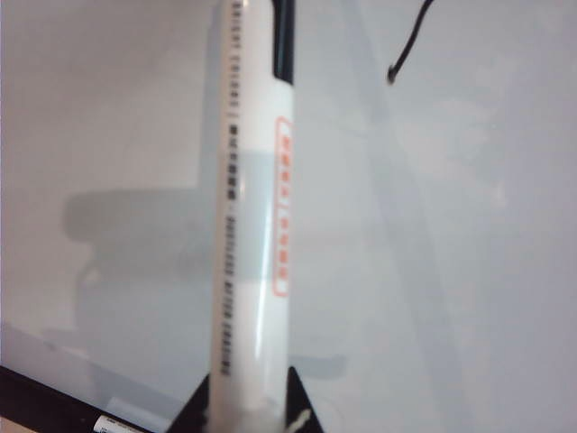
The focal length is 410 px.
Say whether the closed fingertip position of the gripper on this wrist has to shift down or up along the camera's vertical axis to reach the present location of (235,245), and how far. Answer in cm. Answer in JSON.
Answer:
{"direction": "up", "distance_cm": 3.1}

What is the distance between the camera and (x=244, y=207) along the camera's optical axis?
82 millimetres

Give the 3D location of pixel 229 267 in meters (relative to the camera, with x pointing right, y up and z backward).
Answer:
(-0.013, -0.010, -0.081)

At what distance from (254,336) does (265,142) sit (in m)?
0.038

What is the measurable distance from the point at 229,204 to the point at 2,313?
328 mm

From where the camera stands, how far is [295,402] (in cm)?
8.5

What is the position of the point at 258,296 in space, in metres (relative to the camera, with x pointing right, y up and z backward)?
(-0.007, -0.016, -0.081)

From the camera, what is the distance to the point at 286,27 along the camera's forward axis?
0.287 feet

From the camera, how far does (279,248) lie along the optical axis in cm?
8.5

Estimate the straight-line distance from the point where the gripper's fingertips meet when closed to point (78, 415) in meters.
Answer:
0.359

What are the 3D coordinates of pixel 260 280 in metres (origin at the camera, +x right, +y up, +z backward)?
(-0.007, -0.013, -0.081)

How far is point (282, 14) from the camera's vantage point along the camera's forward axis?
87 mm

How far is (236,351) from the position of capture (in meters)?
0.079

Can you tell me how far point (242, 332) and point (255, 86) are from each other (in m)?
0.049

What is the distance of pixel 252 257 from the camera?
8.1 cm

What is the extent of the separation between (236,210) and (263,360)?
30 millimetres

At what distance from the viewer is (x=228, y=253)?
0.267ft

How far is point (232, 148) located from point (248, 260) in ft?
0.074

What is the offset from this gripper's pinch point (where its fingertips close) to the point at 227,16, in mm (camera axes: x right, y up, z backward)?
(-5, 78, 12)

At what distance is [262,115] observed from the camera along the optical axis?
8.3 cm

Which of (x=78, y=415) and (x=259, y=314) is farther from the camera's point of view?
(x=78, y=415)
